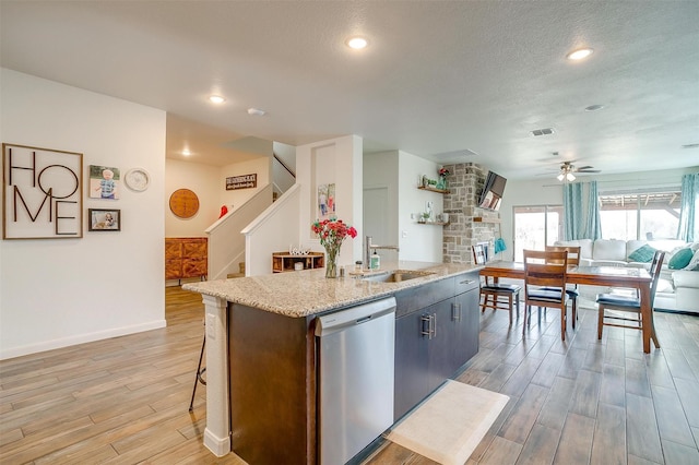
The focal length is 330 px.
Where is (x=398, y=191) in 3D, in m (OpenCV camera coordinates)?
(0.86, -0.72, 5.86)

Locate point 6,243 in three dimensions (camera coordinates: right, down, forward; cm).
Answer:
(-310, 10, 301)

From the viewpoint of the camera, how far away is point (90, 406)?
2287mm

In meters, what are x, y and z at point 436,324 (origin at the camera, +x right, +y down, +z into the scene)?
(0.63, 0.67, 2.41)

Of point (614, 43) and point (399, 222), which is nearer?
point (614, 43)

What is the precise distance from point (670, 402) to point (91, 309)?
517 centimetres

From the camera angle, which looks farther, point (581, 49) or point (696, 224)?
point (696, 224)

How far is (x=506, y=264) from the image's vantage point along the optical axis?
4660mm

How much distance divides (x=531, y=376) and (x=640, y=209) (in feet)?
23.3

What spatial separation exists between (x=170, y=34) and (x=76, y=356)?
2.97m

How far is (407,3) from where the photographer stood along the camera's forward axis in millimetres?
2006

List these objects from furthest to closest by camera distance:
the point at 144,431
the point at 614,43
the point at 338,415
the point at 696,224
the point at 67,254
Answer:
the point at 696,224
the point at 67,254
the point at 614,43
the point at 144,431
the point at 338,415

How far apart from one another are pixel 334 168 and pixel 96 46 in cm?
322

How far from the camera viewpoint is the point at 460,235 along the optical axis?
273 inches

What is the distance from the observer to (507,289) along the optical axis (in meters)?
4.41

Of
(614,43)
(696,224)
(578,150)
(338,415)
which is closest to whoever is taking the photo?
(338,415)

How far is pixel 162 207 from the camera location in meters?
3.98

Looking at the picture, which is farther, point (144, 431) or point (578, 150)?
point (578, 150)

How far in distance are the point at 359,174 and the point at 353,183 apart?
22 cm

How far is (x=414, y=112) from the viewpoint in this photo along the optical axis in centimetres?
392

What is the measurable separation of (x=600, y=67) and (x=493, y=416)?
9.38ft

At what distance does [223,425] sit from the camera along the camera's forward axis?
185cm

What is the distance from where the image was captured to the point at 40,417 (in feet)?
7.06
